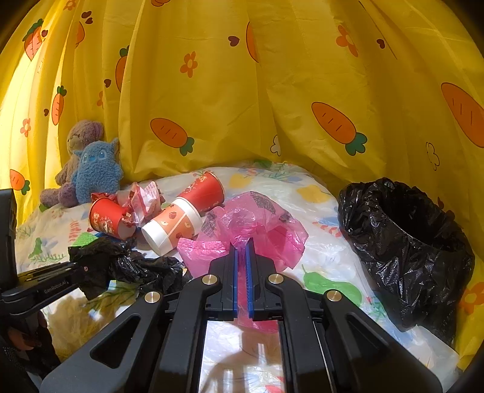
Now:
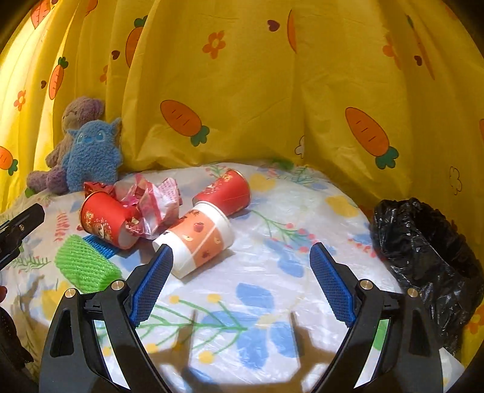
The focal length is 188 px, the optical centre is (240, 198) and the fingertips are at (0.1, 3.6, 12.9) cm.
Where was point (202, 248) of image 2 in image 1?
[175, 230]
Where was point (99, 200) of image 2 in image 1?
[103, 204]
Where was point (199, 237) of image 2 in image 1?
[172, 222]
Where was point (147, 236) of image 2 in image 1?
[136, 224]
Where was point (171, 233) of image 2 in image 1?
[153, 221]
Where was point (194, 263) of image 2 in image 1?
[170, 242]
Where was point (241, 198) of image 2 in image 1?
[215, 194]
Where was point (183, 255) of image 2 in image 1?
[161, 236]
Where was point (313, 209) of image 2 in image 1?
[282, 198]
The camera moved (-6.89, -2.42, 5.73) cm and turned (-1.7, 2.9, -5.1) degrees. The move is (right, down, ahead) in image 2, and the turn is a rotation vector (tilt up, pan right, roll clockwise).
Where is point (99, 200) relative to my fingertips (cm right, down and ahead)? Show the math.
Same point in image 1: (103, 204)
Lens distortion: too large to triangulate
Depth ≈ 21.5 cm
Right of the camera ≈ -20.3 cm
Down from the camera ≈ 0.3 cm
Offset = (right, down, depth) − fingertips = (-20.3, 0.3, 21.5) − (0.1, 3.6, 12.9) = (-20.4, -3.3, 8.6) cm
Is that point where the fingertips would close? no
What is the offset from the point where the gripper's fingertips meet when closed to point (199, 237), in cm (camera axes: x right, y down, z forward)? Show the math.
Same point in image 1: (172, 222)
Lens distortion: too large to triangulate
Depth ≈ 19.8 cm
Right of the camera ≈ -4.5 cm
Down from the camera ≈ 4.3 cm
Offset = (right, down, depth) − fingertips = (-4.5, 4.3, 19.8) − (0.1, 3.6, 12.9) = (-4.6, 0.7, 6.9) cm
Is that point where the fingertips would close? no
